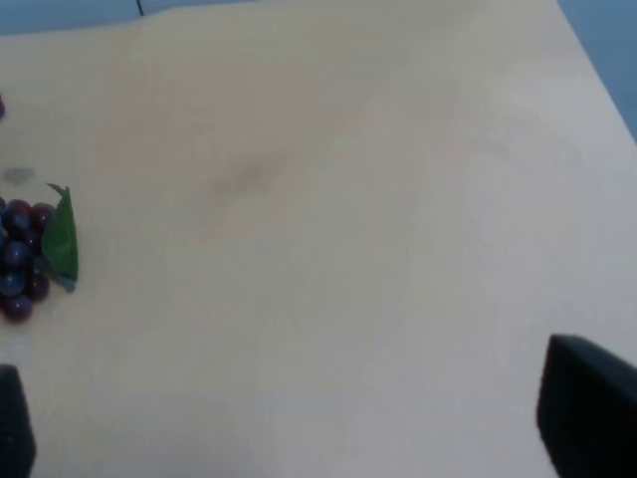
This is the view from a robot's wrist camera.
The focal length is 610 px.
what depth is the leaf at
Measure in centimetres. 41 centimetres
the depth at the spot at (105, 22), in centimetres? 61 centimetres
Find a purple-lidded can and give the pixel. I can't answer that: there isn't a purple-lidded can in the photo.
